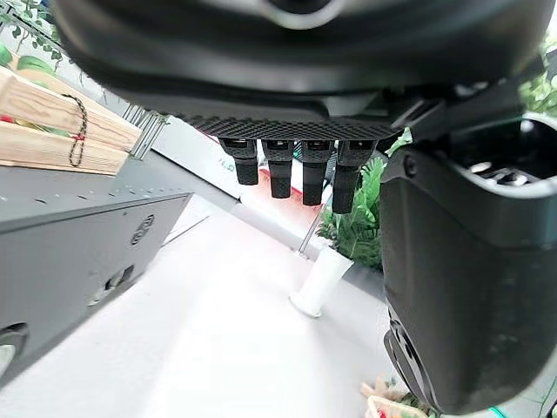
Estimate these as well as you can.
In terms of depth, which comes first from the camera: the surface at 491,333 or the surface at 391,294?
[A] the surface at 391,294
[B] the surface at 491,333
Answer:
B
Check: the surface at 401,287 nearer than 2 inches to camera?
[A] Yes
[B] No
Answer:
B
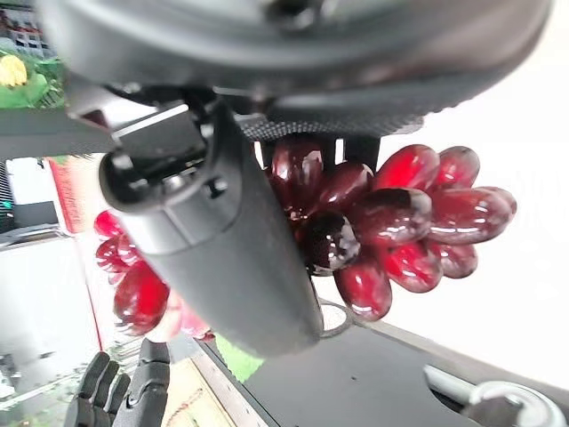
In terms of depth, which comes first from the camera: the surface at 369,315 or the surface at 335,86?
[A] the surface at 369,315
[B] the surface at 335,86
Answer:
B
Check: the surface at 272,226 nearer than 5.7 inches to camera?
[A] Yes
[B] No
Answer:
A
